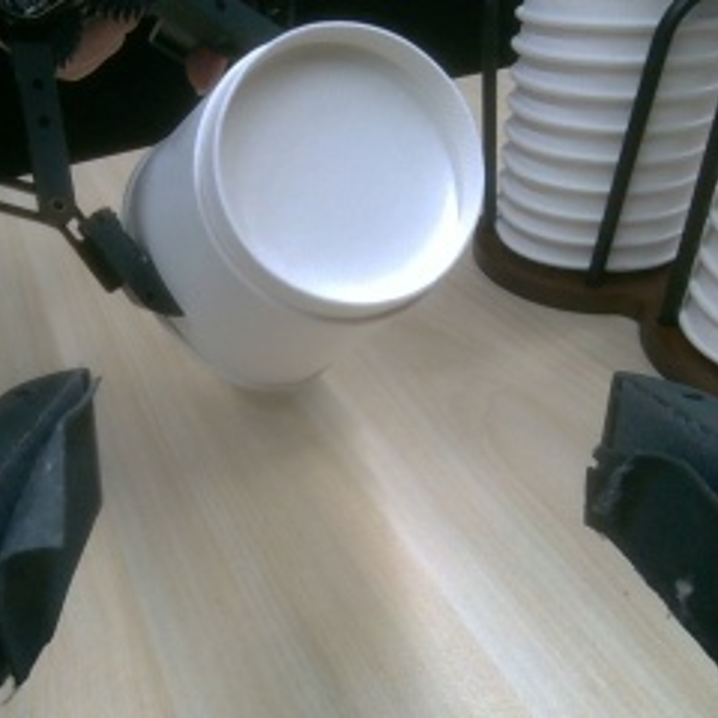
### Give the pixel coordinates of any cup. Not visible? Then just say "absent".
(327, 166)

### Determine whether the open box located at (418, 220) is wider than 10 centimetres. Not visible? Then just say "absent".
absent

